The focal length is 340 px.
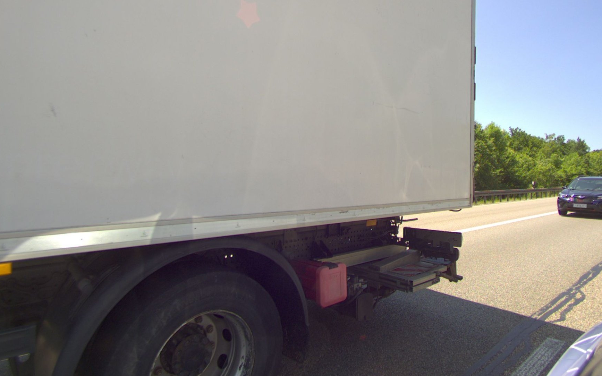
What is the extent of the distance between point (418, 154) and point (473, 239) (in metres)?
6.48

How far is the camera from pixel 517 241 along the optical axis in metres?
8.15

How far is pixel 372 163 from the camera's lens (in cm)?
260

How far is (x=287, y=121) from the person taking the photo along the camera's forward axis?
1935 millimetres

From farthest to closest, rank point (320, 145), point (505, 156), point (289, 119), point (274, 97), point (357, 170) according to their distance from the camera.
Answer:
point (505, 156)
point (357, 170)
point (320, 145)
point (289, 119)
point (274, 97)

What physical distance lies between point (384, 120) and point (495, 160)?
38980 mm

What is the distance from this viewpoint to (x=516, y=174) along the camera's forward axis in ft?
142

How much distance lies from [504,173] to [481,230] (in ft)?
120

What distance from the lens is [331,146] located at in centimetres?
231

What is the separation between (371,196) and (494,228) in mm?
9631

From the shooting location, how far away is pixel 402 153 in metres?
2.85

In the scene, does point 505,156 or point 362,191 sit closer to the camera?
point 362,191

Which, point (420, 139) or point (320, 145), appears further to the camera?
point (420, 139)

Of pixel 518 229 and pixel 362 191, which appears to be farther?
pixel 518 229

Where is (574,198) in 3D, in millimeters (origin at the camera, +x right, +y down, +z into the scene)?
(11198, 405, 13971)

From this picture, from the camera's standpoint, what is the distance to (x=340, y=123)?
2.24 m

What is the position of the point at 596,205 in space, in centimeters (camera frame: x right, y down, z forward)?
(1170, 68, 1351)

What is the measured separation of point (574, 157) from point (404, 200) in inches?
3505

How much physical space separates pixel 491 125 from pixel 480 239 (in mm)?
37661

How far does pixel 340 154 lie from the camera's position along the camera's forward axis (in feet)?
7.26

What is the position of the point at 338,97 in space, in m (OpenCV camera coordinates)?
(0.26, -0.59, 2.31)

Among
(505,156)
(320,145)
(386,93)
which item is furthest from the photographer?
(505,156)

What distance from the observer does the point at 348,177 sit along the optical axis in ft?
7.79
